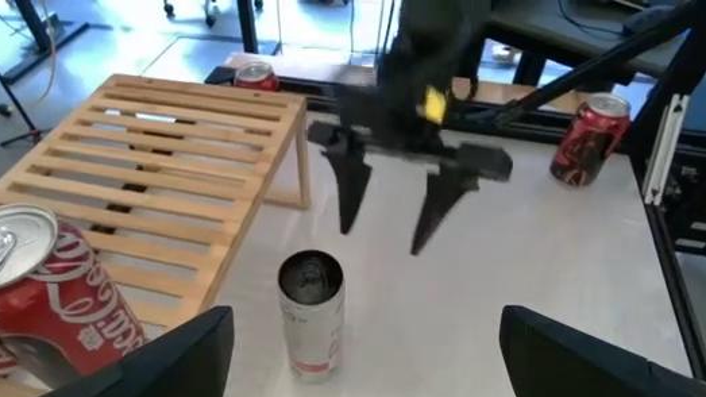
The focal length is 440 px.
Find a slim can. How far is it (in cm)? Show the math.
Location: (311, 318)
Edges: (282, 315), (343, 315)
Apparent span = 343 - 282 = 61 px
True span: about 5.1 cm
Distance = focal length * true span / apparent span = 440 * 5.1 / 61 = 36.8 cm
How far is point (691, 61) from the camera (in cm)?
57.4
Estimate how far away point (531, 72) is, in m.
0.91
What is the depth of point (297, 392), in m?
0.46
